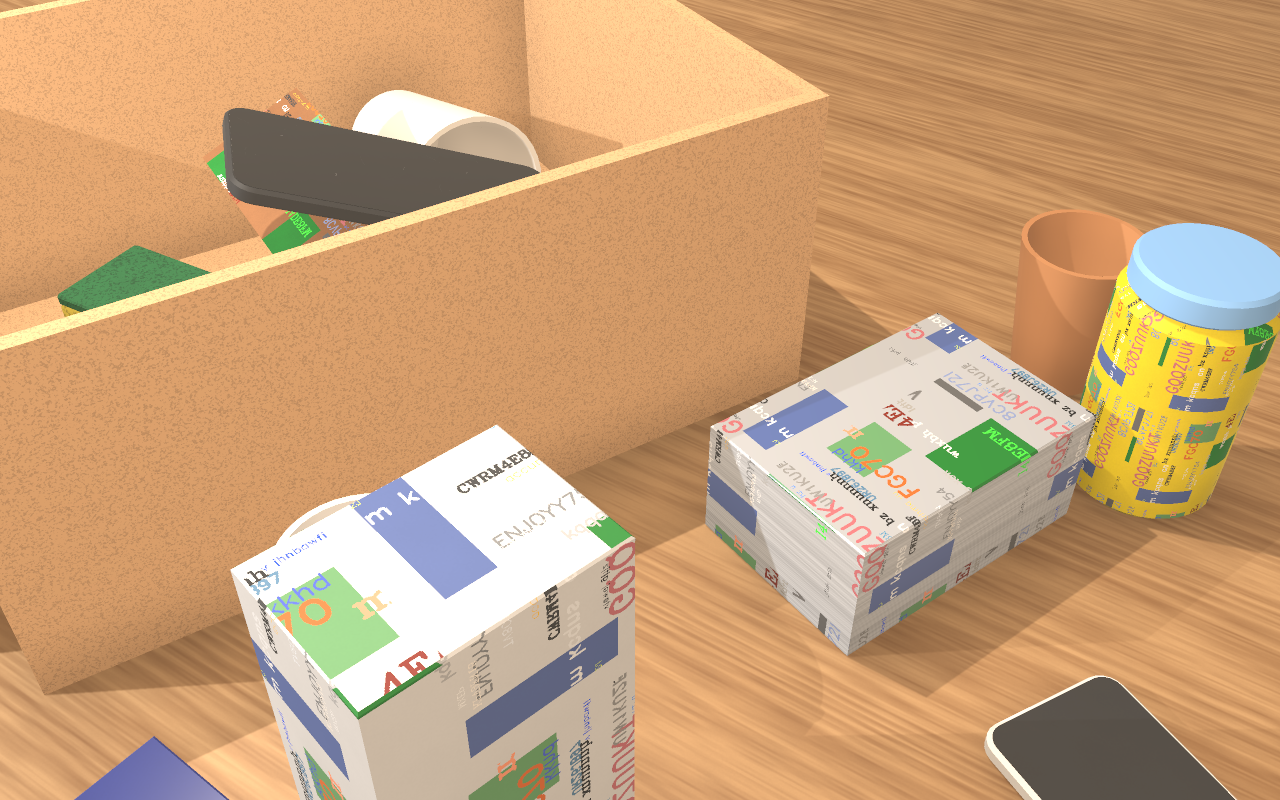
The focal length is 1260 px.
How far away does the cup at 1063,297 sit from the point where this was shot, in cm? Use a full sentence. The z-distance from the camera to the cup at 1063,297 is 63.6 cm.
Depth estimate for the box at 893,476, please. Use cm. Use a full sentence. Measured from the camera, the box at 893,476 is 54.1 cm away.
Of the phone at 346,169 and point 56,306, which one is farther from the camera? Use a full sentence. Looking at point 56,306 and the phone at 346,169, the one further back is point 56,306.
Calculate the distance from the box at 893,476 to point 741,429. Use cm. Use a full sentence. The estimated distance from point 741,429 to the box at 893,476 is 7.0 cm.
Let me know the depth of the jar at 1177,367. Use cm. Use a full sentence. As far as I can tell, the jar at 1177,367 is 54.9 cm from the camera.
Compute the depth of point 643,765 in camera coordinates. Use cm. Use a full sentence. From the lens, point 643,765 is about 50.5 cm away.
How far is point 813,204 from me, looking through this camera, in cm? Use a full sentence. Looking through the camera, point 813,204 is about 62.0 cm away.
